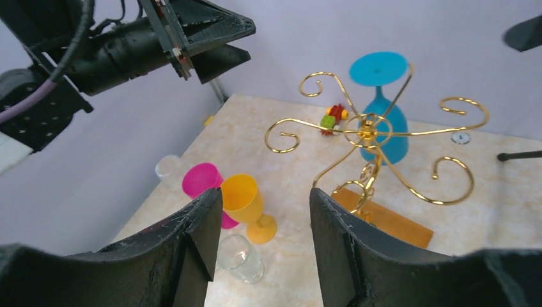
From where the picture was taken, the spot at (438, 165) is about 0.634 metres away.
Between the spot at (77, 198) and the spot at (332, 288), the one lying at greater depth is the spot at (77, 198).
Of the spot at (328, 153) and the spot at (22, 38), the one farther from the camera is the spot at (328, 153).
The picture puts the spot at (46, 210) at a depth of 0.652 metres.
